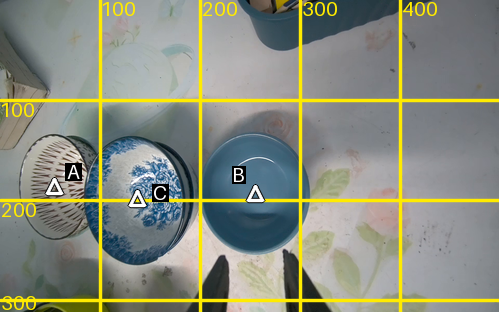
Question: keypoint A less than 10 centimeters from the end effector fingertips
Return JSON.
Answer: {"answer": false}

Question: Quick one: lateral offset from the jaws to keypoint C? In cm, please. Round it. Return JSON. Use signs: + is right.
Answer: {"right_cm": -14}

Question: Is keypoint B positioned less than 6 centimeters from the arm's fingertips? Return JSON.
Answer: {"answer": false}

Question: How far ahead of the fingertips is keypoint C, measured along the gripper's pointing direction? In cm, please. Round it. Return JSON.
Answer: {"answer_cm": 11}

